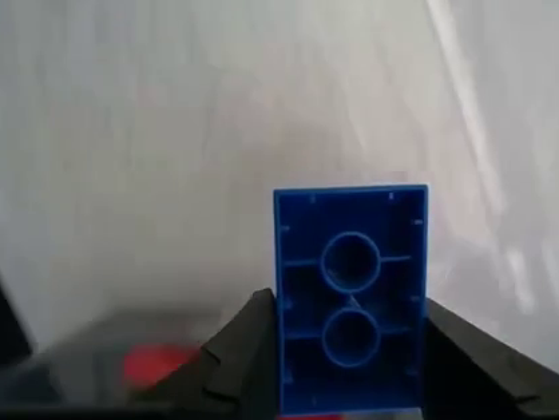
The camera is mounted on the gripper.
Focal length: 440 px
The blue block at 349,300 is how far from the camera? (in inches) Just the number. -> 3.7
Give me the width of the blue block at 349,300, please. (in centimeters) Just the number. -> 3.1
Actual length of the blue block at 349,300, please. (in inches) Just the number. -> 1.9
